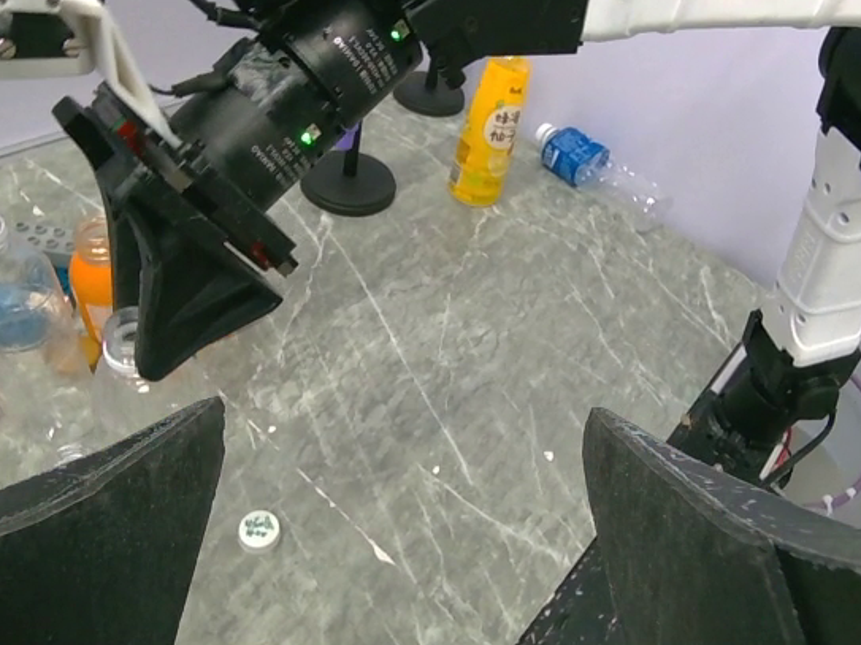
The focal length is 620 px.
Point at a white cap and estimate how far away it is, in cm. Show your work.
Position in the image: (260, 526)
Opposite edges: (238, 531), (279, 531)
Span in pixels = 279 - 238 = 41 px
Real span ~ 3.0 cm
Depth = focal length * real span / span in pixels = 620 * 3.0 / 41 = 45.4 cm
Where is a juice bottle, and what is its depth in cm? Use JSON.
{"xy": [91, 259], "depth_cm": 48.0}
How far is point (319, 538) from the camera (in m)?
0.470
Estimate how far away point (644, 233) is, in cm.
81.2
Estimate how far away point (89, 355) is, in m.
0.523
